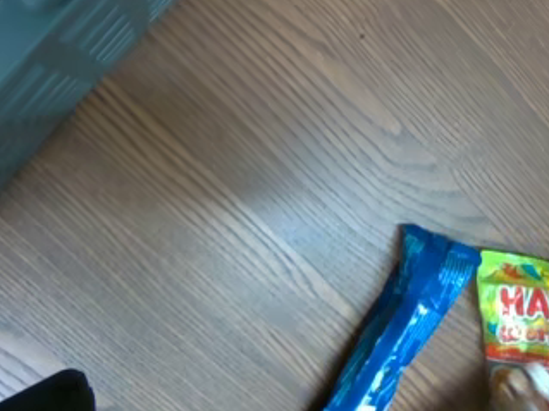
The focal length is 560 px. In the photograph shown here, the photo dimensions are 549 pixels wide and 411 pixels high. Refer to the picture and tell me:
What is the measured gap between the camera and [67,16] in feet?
0.68

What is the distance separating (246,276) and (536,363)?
0.22 metres

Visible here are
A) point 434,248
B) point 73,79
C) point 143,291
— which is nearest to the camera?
point 73,79

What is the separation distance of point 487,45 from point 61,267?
346mm

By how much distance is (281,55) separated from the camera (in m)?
0.40

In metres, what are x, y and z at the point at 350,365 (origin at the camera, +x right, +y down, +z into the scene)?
(0.057, 0.120, 0.416)

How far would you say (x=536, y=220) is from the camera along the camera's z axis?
0.43 meters

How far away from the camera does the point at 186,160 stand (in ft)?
1.32

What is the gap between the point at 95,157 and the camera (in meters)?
0.40

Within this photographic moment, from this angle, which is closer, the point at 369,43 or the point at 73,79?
the point at 73,79

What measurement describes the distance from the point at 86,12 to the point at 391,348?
28.2 centimetres

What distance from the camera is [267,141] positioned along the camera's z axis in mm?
406

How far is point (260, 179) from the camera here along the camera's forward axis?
408mm

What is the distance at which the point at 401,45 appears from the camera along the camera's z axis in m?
0.41

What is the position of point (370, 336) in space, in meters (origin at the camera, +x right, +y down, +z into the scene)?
(0.072, 0.097, 0.410)

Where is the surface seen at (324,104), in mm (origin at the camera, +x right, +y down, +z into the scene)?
(37, -74, 407)

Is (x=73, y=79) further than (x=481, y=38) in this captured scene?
No

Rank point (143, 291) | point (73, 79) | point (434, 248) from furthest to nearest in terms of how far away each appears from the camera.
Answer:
point (143, 291) > point (434, 248) > point (73, 79)

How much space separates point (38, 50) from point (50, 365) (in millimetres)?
266

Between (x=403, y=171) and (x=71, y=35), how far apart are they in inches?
10.06

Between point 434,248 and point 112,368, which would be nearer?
point 434,248

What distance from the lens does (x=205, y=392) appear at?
0.42 meters

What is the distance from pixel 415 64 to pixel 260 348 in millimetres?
240
